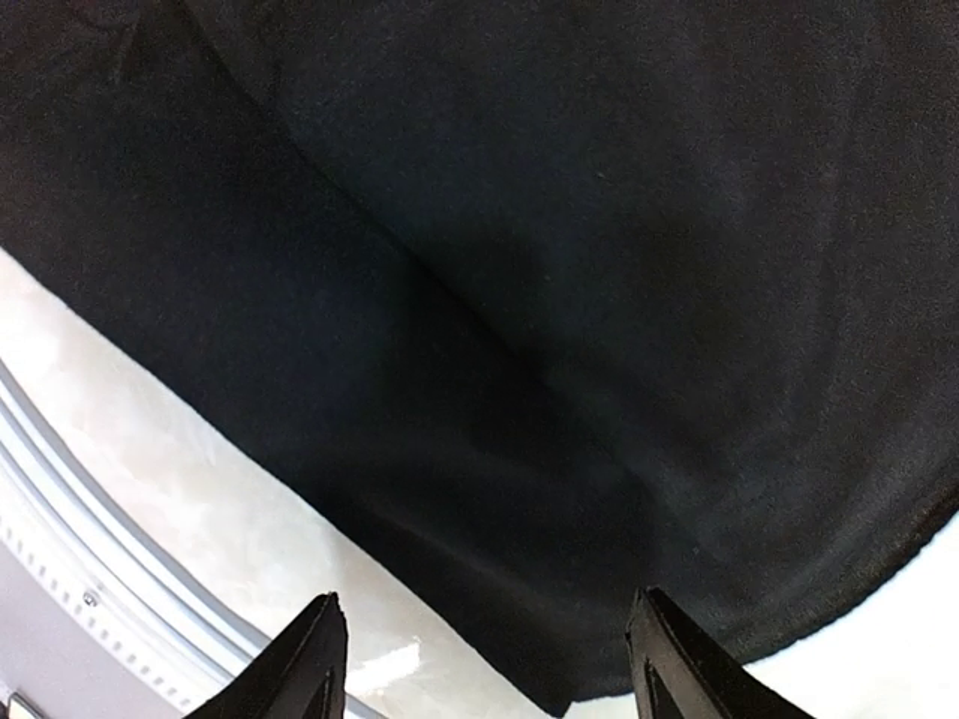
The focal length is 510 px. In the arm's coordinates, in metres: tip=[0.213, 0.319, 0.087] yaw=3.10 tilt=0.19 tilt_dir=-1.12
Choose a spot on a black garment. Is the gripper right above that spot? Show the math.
Black garment: at (571, 292)
Going straight down, the gripper lands at: (503, 488)
Gap right in the picture ≈ 0.019 m
Gap up in the picture ≈ 0.056 m
Picture right, in the arm's axes = (cos(yaw), sin(yaw)) = (cos(3.10), sin(3.10)) = (-0.999, 0.042)
Picture up, in the arm's axes = (-sin(yaw), cos(yaw)) = (-0.042, -0.999)
Move = gap right * picture right + gap up * picture up = 0.019 * (-0.999, 0.042) + 0.056 * (-0.042, -0.999) = (-0.021, -0.055) m
Target = tip + move = (0.213, 0.319) + (-0.021, -0.055) = (0.192, 0.264) m
Length of the move = sqrt((-0.021)^2 + (-0.055)^2) = 0.059 m
Lined up (within 0.02 m)? 0.059 >= 0.02, so no
